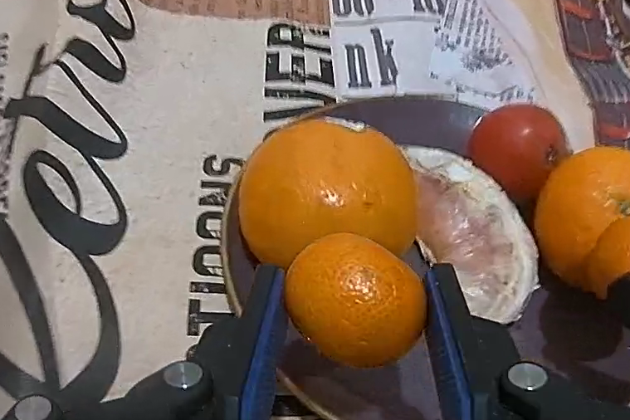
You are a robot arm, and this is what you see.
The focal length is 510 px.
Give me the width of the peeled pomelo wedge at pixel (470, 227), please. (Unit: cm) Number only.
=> 4.4
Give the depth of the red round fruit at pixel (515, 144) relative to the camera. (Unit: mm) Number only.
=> 223
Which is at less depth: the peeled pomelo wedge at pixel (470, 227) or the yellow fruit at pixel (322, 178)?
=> yellow fruit
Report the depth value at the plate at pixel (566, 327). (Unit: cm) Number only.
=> 19.6
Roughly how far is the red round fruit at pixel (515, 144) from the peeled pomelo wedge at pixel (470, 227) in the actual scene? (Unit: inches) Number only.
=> 1.7
